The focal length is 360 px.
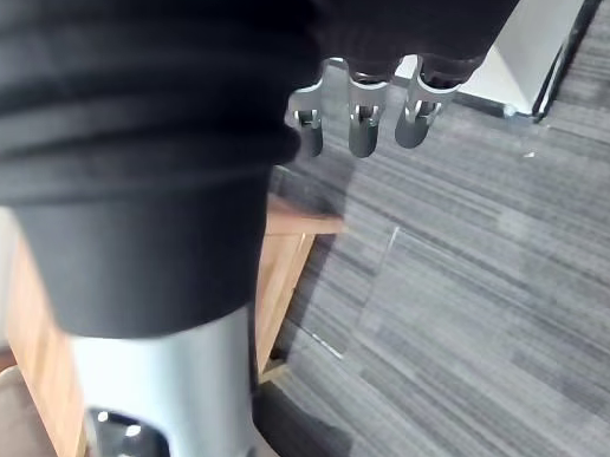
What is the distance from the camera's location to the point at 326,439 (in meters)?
0.818

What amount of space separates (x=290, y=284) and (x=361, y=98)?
0.617 metres

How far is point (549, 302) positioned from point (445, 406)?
265 mm

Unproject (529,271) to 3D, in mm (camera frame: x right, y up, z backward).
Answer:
(359, -68, -558)

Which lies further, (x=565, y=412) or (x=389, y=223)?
(x=389, y=223)

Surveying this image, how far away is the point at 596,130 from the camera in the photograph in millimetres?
499

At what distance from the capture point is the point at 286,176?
90.8 centimetres

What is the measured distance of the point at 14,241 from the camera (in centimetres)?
70.6

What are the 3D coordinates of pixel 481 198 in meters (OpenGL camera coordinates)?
(0.304, 0.051, -0.601)

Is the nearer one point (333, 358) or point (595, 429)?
point (595, 429)

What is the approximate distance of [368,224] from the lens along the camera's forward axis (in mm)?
746

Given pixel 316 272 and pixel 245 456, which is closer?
pixel 245 456

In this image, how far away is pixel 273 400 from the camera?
36.95 inches

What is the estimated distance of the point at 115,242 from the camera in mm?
53

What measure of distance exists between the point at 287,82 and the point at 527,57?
53.7 cm

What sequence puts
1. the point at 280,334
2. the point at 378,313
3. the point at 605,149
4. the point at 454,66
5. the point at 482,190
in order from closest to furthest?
1. the point at 454,66
2. the point at 605,149
3. the point at 482,190
4. the point at 378,313
5. the point at 280,334

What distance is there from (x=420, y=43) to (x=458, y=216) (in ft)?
1.969

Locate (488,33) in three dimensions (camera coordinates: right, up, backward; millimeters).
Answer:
(42, 45, -80)

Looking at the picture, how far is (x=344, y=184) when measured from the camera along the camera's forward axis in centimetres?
78.4

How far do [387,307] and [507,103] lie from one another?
1.387ft

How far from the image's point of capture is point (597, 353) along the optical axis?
0.501 metres

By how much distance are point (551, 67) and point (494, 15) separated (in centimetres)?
55.9

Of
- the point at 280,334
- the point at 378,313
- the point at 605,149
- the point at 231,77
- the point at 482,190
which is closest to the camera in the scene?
the point at 231,77
